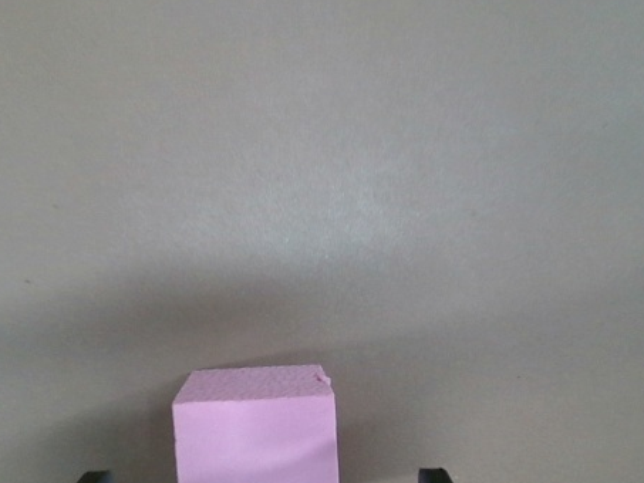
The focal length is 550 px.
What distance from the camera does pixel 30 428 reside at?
9.50 inches

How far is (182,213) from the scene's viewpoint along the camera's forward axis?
0.25 meters

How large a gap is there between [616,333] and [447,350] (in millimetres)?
87

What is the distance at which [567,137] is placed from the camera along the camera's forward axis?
27.7cm

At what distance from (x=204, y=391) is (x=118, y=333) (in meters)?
0.06

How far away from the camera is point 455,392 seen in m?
0.27

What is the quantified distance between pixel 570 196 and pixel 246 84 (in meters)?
0.17

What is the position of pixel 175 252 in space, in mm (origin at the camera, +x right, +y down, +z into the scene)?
(-68, 5, 253)

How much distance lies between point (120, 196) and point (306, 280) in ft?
0.31

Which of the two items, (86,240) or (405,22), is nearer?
(86,240)

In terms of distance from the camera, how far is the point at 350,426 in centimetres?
25.9

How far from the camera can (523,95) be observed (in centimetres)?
27.5

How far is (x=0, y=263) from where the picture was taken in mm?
243

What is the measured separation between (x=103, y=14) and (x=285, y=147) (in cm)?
10.2

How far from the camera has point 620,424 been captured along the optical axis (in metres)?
0.27

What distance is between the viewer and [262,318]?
256 millimetres

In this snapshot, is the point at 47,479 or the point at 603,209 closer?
the point at 47,479

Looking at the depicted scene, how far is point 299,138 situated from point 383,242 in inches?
2.48

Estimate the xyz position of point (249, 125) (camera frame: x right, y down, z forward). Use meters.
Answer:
(-0.034, -0.054, 0.260)

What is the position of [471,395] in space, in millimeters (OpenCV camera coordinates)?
(73, 75, 266)

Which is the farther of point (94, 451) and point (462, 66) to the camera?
point (462, 66)
